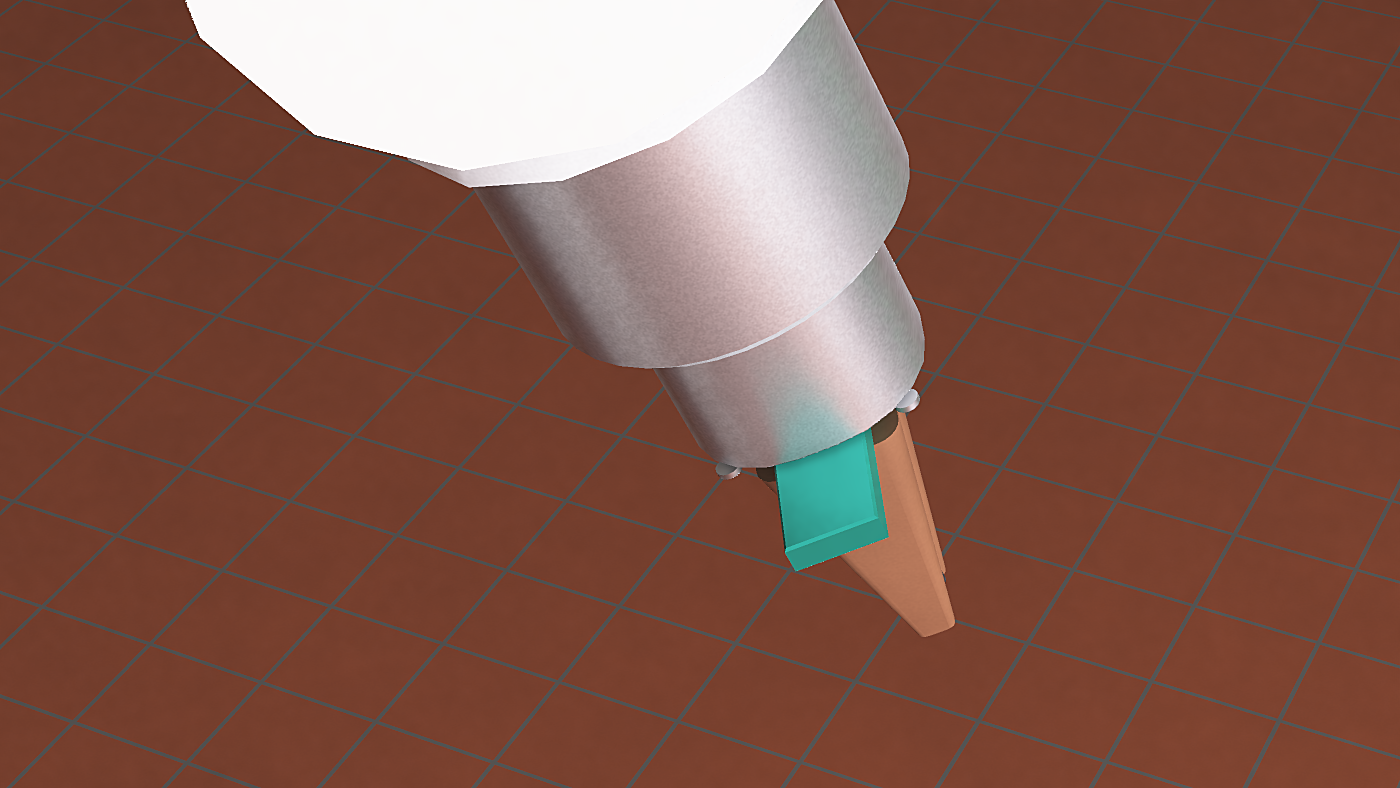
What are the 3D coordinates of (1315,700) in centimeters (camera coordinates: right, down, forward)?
(22.5, 11.2, 114.3)

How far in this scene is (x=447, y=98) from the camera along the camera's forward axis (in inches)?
18.29

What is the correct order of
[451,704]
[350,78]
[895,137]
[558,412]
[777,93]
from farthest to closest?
[558,412] > [451,704] > [895,137] > [777,93] > [350,78]

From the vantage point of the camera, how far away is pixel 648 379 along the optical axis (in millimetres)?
1305

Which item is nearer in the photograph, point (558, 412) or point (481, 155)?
point (481, 155)

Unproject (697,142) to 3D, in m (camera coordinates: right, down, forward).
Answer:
(0.000, -0.041, 0.508)

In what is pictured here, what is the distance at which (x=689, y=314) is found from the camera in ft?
1.735

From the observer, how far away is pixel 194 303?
1349 mm

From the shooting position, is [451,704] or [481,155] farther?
[451,704]

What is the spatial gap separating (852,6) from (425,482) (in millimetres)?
439

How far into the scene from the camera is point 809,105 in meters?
0.519

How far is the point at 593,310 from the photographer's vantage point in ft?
1.757

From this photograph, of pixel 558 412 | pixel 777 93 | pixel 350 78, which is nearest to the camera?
pixel 350 78

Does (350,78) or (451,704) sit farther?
(451,704)

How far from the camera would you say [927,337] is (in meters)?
1.332

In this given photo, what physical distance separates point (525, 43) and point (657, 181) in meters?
0.054

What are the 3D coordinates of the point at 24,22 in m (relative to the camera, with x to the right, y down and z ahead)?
(-0.336, -0.185, 1.552)

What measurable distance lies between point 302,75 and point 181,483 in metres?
0.808

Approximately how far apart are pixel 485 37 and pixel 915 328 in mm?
137

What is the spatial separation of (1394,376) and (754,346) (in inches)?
32.43

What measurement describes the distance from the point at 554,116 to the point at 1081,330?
884mm

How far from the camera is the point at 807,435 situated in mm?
562

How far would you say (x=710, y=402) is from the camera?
1.836ft
